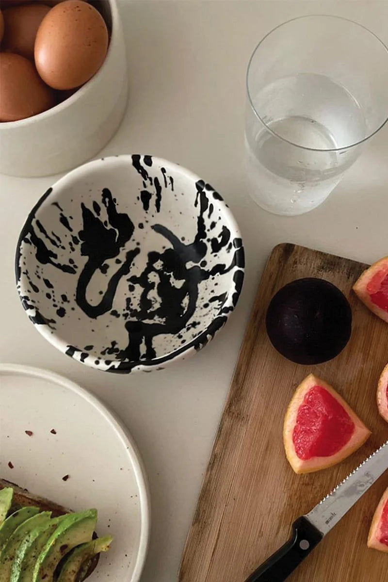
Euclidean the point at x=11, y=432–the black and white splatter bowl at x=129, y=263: 13.5cm
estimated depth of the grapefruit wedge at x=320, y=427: 56.7cm
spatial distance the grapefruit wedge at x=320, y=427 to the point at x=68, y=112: 25.2cm
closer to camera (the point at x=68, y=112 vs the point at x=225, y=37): the point at x=68, y=112
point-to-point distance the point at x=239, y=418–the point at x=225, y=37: 27.6cm
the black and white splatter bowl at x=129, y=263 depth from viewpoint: 60.9cm
